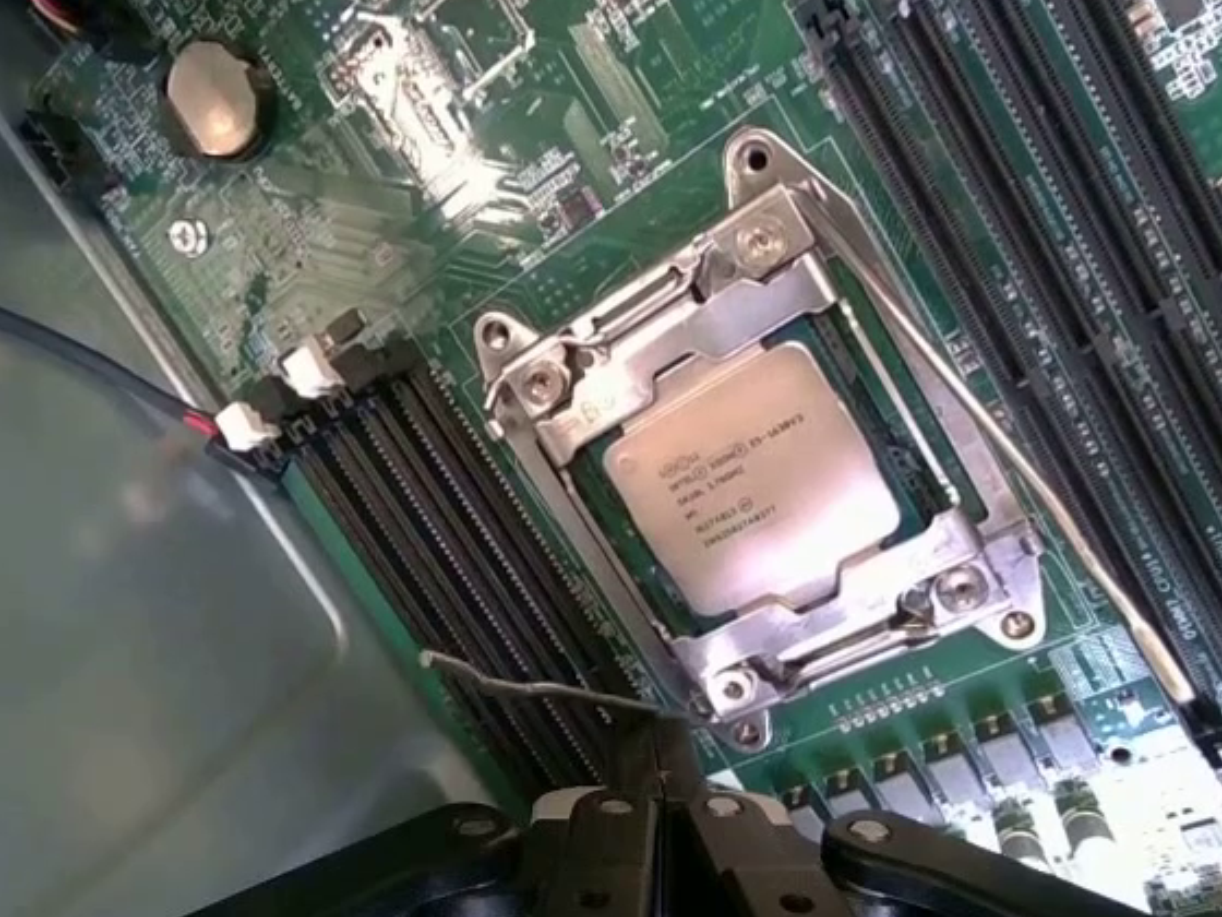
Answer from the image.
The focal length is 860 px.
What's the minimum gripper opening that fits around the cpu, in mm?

43 millimeters

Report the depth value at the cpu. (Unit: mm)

154 millimeters

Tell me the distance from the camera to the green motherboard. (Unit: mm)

160 millimeters

